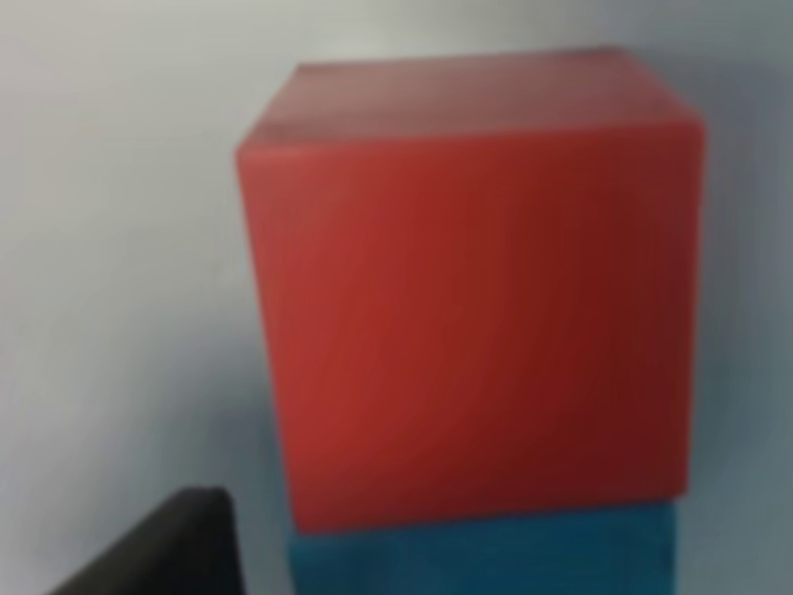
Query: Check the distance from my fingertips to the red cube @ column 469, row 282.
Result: 44 mm.
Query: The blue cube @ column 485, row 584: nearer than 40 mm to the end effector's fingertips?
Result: Yes.
